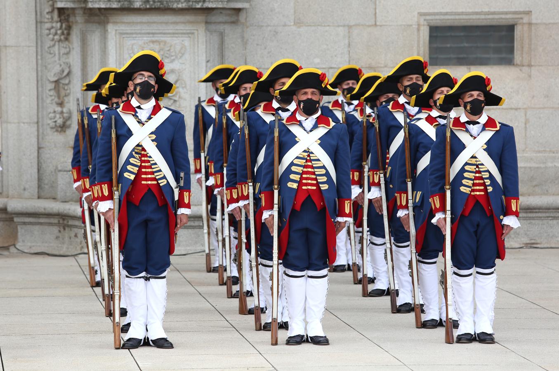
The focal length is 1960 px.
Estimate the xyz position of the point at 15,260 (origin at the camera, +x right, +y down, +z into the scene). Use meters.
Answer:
(-3.20, 0.91, 23.66)

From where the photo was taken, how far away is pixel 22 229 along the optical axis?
985 inches

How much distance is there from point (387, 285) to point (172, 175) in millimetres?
5097

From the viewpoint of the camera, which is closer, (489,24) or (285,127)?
(285,127)

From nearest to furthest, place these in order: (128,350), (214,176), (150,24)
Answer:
(128,350) < (214,176) < (150,24)

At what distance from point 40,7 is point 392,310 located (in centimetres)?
959

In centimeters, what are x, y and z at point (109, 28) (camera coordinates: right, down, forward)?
(-210, -194, 2420)

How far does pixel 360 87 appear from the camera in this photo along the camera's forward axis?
20.4 meters

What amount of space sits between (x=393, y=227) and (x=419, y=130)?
5.20 feet

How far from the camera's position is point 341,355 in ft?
43.0

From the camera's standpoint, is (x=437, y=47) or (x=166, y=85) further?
(x=437, y=47)

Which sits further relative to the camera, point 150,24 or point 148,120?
point 150,24

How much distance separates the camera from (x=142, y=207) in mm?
13516

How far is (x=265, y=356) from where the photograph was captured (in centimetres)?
1302

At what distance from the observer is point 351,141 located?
2017cm

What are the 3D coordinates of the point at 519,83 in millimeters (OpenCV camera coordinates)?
(3116, -1320, 25406)

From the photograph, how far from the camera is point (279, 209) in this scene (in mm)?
13656

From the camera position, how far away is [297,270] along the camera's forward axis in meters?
13.6

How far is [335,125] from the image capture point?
544 inches

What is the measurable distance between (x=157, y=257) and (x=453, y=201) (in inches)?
83.6

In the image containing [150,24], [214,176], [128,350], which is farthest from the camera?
[150,24]

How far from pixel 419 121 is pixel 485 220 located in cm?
216

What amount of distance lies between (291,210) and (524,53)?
12.4 metres
